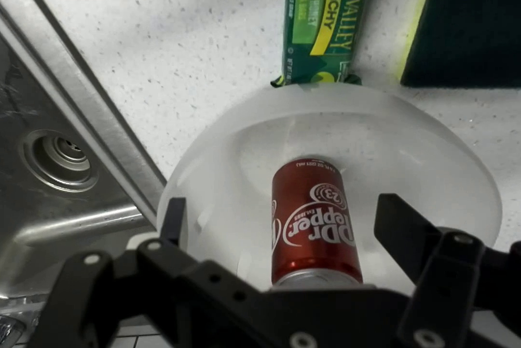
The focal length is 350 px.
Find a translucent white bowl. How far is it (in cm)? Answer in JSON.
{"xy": [339, 122], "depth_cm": 26.1}
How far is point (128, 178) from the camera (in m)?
0.328
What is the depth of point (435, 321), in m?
0.073
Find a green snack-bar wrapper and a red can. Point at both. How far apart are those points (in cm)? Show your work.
Green snack-bar wrapper: at (322, 21), depth: about 19.7 cm
Red can: at (314, 243), depth: about 21.2 cm
Offset across the image: about 12.7 cm
Depth offset = 21.2 - 19.7 = 1.5 cm
Total distance = sqrt(offset across the image^2 + depth offset^2) = sqrt(12.7^2 + 1.5^2) = 12.8 cm
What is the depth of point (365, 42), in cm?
22.1
